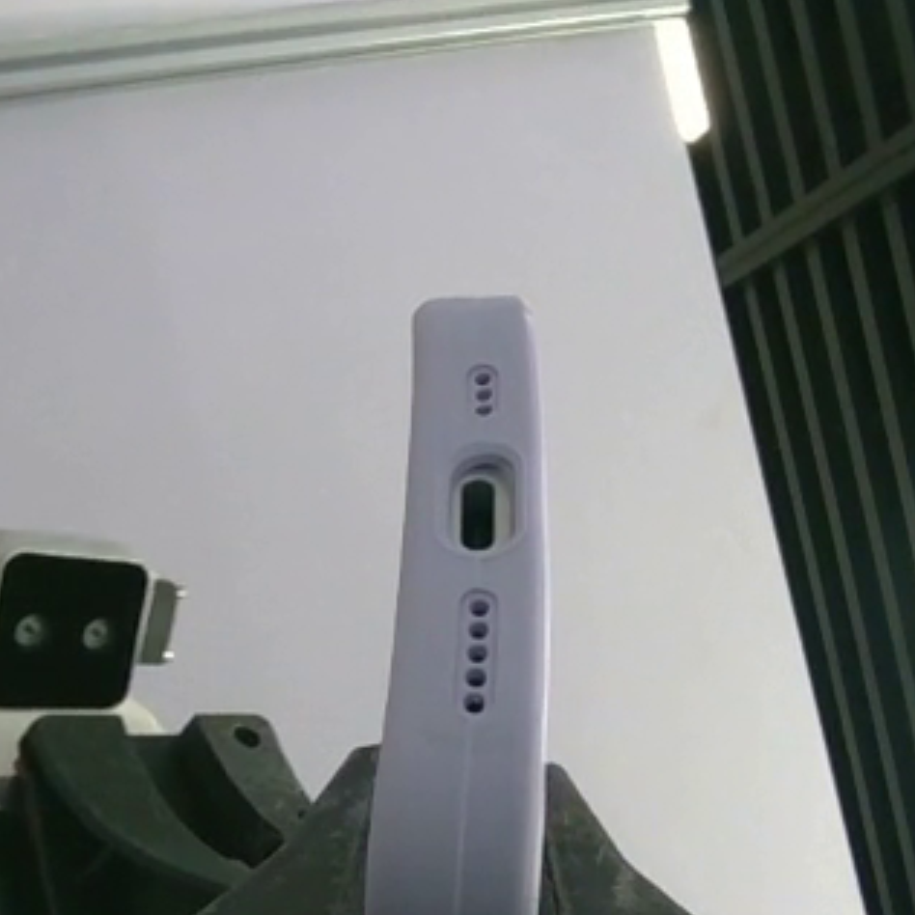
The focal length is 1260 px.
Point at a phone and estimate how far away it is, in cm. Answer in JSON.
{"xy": [450, 878], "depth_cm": 9.3}
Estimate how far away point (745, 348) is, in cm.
318.3
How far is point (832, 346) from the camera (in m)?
2.833
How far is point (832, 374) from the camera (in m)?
2.861
